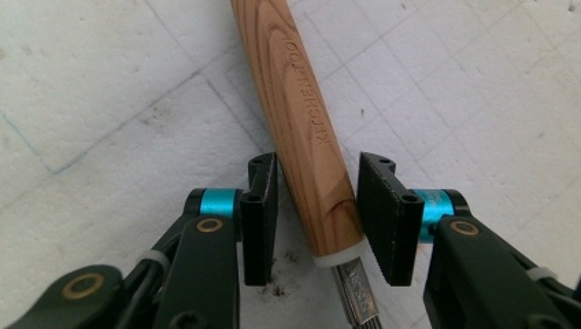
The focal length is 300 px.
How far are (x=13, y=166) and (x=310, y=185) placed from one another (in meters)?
0.10

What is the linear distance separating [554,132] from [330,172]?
106 mm

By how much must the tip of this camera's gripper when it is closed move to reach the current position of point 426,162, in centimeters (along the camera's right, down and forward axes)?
(4.3, -0.8, 0.2)

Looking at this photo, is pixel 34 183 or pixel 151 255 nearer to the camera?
pixel 151 255

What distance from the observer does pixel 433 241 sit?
7.1 centimetres

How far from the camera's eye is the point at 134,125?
4.23 inches

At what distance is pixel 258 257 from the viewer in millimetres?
71

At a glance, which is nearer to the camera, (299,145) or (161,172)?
(299,145)

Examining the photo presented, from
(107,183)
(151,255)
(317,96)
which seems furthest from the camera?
(107,183)

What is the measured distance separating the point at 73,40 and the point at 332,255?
4.59 inches

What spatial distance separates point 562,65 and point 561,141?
32 millimetres

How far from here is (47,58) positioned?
10.6 centimetres

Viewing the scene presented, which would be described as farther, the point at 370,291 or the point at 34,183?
the point at 34,183

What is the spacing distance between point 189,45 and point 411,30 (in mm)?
87

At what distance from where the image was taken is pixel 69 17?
107 millimetres

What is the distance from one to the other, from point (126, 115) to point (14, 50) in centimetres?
4.4

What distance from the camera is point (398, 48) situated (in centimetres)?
11.7

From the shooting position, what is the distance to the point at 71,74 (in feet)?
0.35

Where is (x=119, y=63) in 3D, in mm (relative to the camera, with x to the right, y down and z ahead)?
(-62, -37, 108)

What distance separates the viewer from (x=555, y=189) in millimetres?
119

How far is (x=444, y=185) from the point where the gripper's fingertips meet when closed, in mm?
50

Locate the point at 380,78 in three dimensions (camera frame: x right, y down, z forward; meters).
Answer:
(0.035, -0.033, 0.116)

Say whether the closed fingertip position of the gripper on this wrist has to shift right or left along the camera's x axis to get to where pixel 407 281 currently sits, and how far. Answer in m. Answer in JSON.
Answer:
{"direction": "right", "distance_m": 0.020}

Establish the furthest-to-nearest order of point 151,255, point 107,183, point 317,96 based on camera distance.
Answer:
point 107,183
point 317,96
point 151,255

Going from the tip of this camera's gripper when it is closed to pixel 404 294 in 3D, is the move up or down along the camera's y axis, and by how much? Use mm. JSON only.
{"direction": "down", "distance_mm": 41}

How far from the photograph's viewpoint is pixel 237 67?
112 mm

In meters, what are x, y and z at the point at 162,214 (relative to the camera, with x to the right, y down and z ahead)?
(-0.046, 0.018, 0.107)
